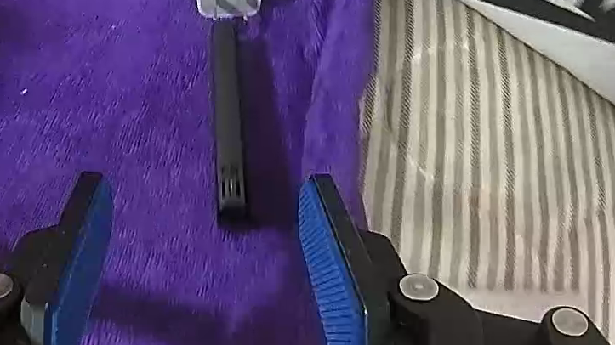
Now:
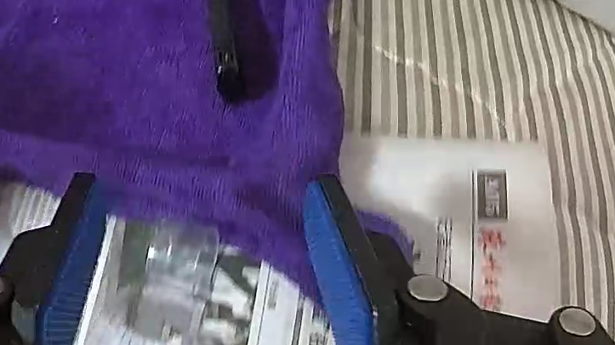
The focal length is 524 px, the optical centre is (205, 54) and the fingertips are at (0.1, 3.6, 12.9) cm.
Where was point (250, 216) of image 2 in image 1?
out of view
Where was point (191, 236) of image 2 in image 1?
out of view
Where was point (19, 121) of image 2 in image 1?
out of view
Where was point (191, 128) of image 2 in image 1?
[183, 259]
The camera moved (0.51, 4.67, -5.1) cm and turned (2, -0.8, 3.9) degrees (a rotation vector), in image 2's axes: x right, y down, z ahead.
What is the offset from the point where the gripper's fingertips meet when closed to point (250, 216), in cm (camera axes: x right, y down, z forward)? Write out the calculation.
Match in image 1: out of view, so can't triangulate
Depth by eye ≈ 16.8 cm
Right of the camera ≈ 1.5 cm
Down from the camera ≈ 5.4 cm
From the fingertips = (right, down, depth) - fingertips = (1.5, 5.4, 16.8) - (0.1, 3.6, 12.9) = (1.4, 1.8, 3.9) cm
Between the fingers? no
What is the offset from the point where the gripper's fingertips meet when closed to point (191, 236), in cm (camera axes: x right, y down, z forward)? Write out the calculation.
Match in image 1: out of view, so can't triangulate
Depth by eye ≈ 19.5 cm
Right of the camera ≈ -0.6 cm
Down from the camera ≈ 7.1 cm
From the fingertips = (right, down, depth) - fingertips = (-0.6, 7.1, 19.5) - (0.1, 3.6, 12.9) = (-0.7, 3.5, 6.6) cm
Between the fingers? no
